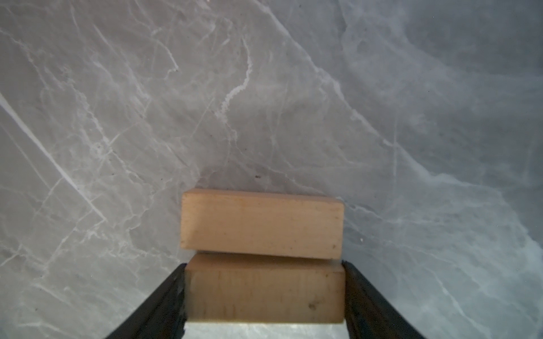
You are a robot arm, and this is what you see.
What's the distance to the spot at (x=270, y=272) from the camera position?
84 millimeters
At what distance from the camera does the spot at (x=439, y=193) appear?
100 millimeters
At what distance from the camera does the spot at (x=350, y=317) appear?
83 millimeters
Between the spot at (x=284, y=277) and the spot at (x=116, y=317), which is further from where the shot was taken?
The spot at (x=116, y=317)
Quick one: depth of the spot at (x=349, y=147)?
100 millimeters
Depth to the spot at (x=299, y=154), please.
101 millimeters
